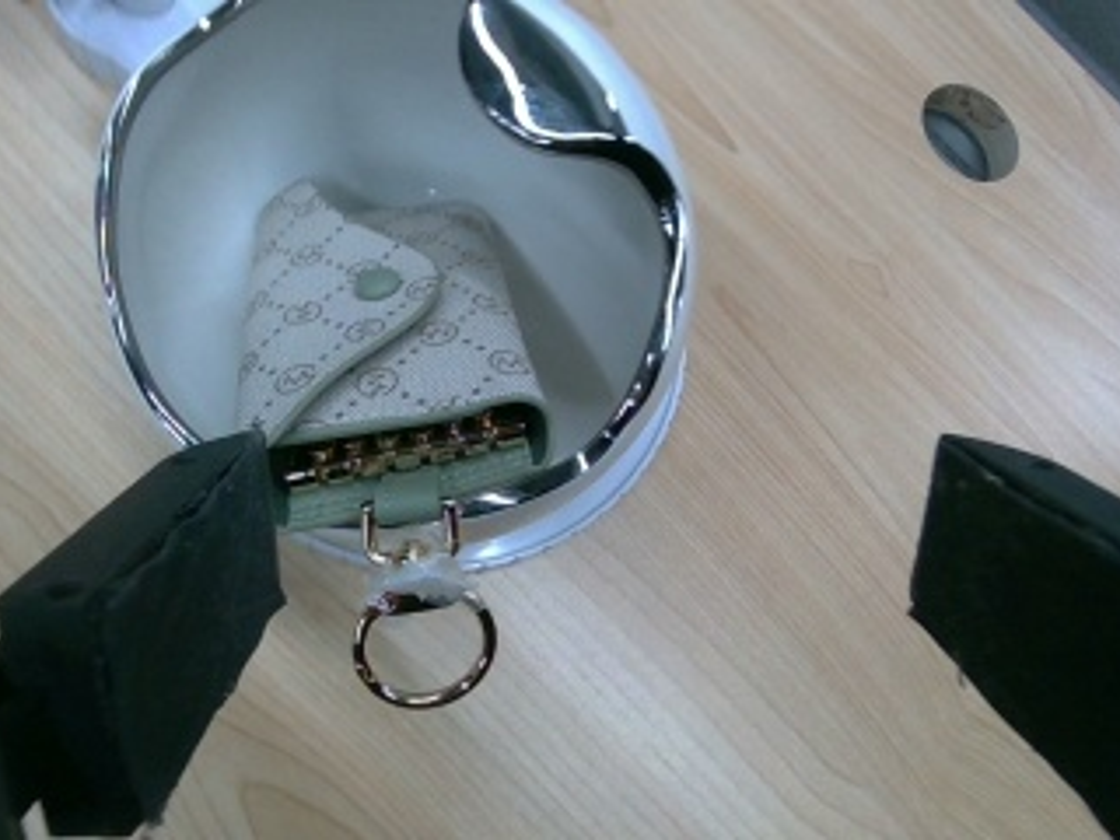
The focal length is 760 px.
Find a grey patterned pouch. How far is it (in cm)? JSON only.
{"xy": [390, 397], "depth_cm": 15.0}
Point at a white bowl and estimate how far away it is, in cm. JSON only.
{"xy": [421, 99], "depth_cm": 20.2}
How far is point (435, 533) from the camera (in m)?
0.151
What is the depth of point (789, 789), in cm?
24.1
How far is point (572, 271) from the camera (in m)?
0.202
